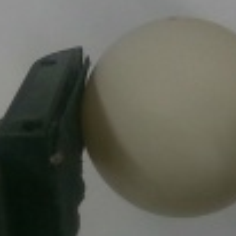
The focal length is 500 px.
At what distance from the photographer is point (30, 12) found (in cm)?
25.7

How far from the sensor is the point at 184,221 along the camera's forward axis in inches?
9.50

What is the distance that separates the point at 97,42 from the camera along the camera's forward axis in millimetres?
257

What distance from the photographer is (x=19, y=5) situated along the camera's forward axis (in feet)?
0.845

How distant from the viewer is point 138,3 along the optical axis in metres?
0.263

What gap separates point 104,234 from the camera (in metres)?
0.237
